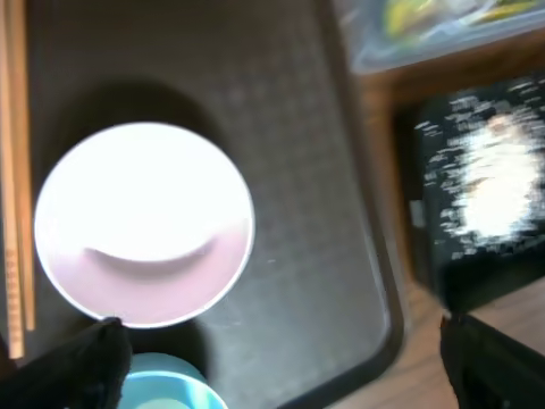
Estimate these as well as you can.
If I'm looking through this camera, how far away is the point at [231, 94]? 10.4 inches.
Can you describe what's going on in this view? A dark tray sits on a wooden surface, holding tableware seen from above. To the right is a black object with a bright, speckled glare on it, and a clear container is partly visible at the top. Dark gripper fingers show at the lower edges of the picture.
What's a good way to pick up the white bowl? Grip it by the rim.
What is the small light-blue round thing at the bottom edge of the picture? It looks like a light-blue cup or small bowl, partly cut off by the edge.
